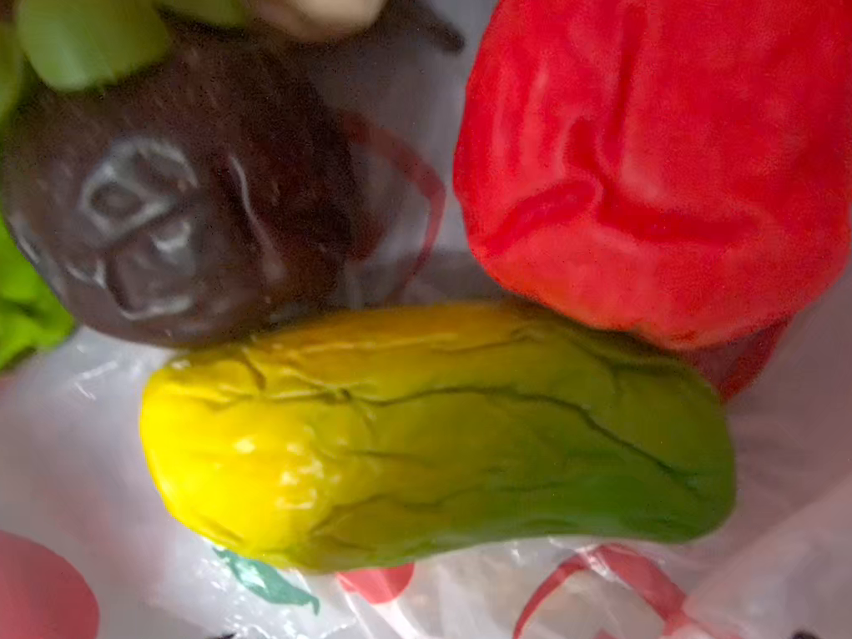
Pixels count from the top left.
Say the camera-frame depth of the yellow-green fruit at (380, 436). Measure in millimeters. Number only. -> 99
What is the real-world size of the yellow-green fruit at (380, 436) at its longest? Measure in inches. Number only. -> 4
